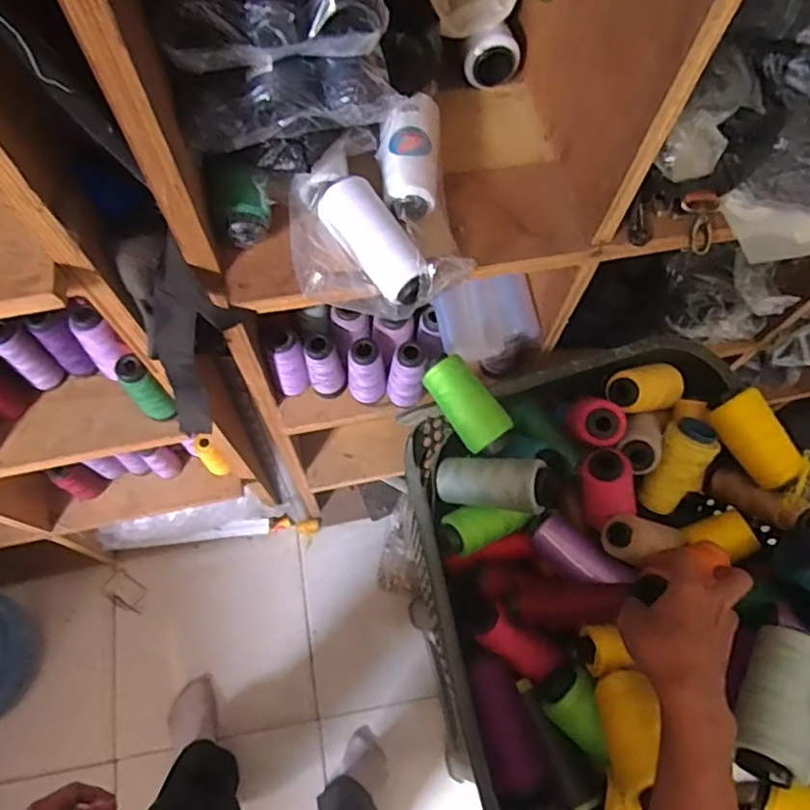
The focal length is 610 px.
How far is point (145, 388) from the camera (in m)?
0.68
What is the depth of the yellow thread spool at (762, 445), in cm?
60.5
